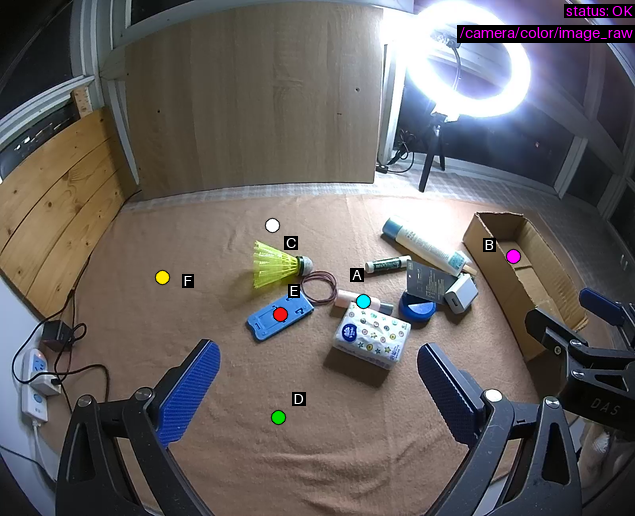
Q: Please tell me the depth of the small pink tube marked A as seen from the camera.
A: 28.6 centimetres
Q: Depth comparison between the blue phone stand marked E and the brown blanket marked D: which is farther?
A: the blue phone stand
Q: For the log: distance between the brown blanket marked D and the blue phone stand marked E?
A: 11.9 centimetres
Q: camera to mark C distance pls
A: 39.7 centimetres
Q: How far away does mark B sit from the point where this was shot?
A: 36.5 centimetres
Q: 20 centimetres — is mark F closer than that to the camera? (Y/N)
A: N
